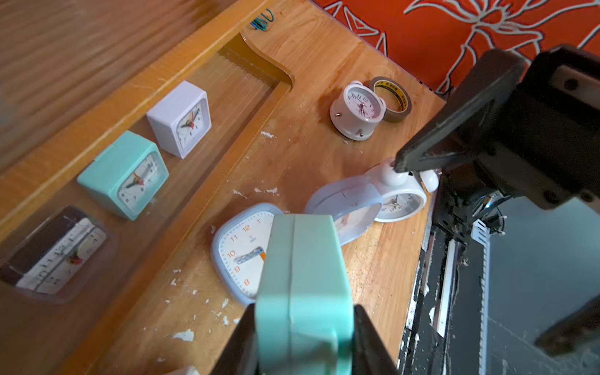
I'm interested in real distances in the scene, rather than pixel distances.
Distance (the spot at (183, 235), the spot at (88, 106)): 145 millimeters.
foreground pick, the spot at (196, 321) vs the spot at (216, 22): The spot at (216, 22).
true distance the spot at (196, 321) to the spot at (487, 92): 302 millimeters.
the spot at (88, 106) z distance from camera: 152 millimeters.
depth reading for the spot at (487, 92): 139 millimeters.
